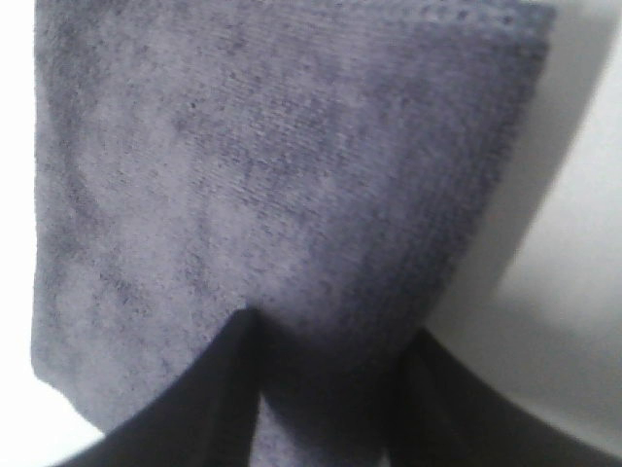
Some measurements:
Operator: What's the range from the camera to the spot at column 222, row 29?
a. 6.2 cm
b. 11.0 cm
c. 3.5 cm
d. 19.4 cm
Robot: b. 11.0 cm
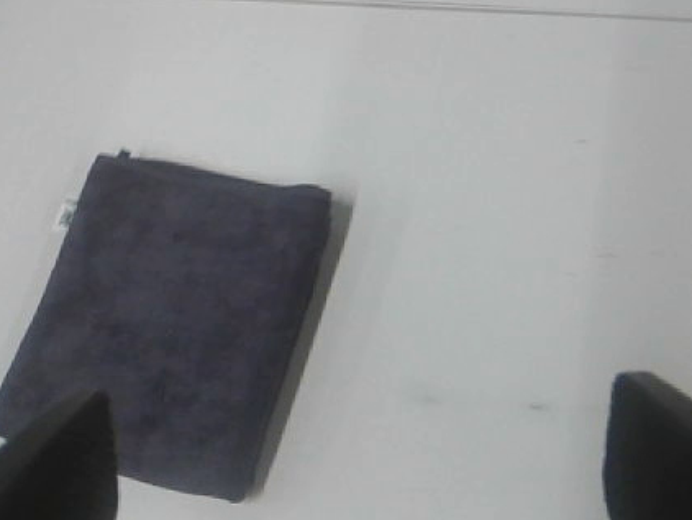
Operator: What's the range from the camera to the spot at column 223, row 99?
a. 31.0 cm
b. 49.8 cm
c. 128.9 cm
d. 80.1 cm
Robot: b. 49.8 cm
